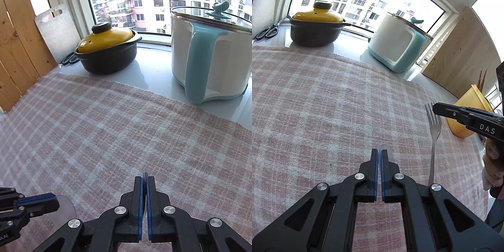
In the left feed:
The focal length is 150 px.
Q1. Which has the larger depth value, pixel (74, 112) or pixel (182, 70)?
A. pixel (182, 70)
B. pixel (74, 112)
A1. B.

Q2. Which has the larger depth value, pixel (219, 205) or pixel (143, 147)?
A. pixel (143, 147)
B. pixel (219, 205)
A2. A.

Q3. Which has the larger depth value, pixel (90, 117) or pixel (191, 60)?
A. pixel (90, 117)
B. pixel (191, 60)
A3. A.

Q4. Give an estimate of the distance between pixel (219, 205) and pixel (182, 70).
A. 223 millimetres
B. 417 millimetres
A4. A.

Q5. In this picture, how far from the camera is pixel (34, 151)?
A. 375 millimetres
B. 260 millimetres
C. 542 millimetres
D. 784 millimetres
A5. B.

